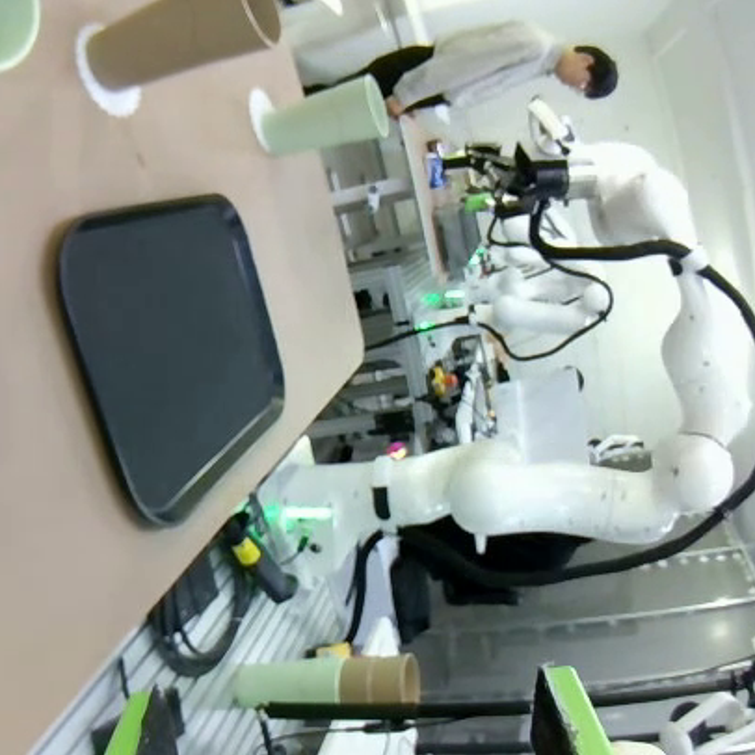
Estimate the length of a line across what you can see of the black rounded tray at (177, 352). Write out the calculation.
Real size ≈ 26.5 cm
Edges: (135, 206), (212, 488)
Size in the image = √((212 - 135)² + (488 - 206)²) = 292 px
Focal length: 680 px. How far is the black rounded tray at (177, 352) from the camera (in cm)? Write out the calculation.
Distance from the camera = focal length · real size / size in the image = 680 · 26.5 / 292 = 61.7 cm
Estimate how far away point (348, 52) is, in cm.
351.1
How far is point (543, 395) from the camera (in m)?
2.518
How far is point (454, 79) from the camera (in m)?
2.045
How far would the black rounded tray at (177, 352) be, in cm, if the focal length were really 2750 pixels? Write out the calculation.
Distance from the camera = focal length · real size / size in the image = 2750 · 26.5 / 292 = 249.6 cm
